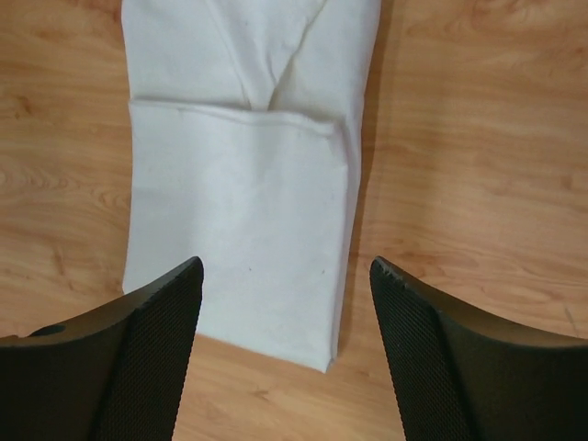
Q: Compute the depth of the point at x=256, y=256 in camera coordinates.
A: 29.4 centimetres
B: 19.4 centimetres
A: A
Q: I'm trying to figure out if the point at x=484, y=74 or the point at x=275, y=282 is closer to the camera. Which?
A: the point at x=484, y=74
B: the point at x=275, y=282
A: A
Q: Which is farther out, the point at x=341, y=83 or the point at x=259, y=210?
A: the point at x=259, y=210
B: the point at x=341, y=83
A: A
